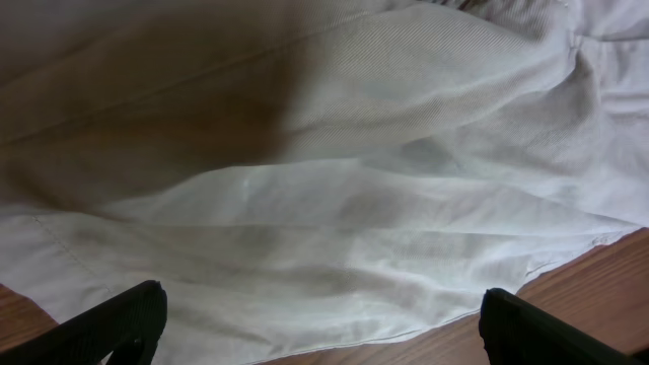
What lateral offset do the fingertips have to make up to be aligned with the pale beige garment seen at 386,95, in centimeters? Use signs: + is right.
2.8
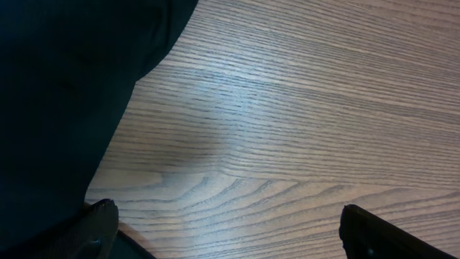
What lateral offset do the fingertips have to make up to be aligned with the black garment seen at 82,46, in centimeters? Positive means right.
-10.0
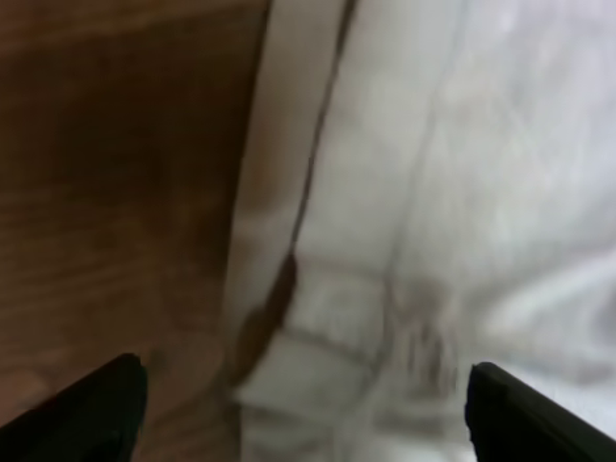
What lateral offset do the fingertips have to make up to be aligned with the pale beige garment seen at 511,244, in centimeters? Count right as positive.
6.3
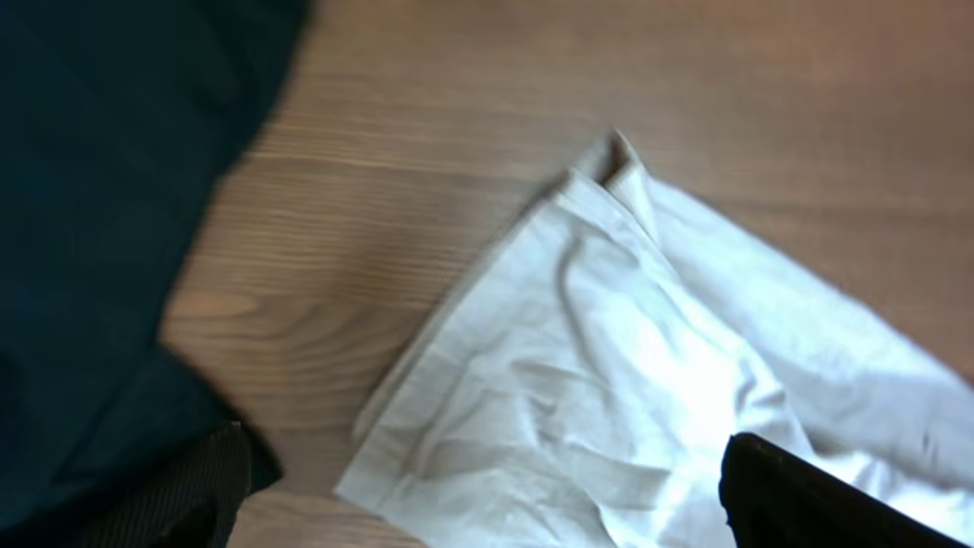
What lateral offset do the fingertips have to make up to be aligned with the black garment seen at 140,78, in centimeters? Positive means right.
-20.9
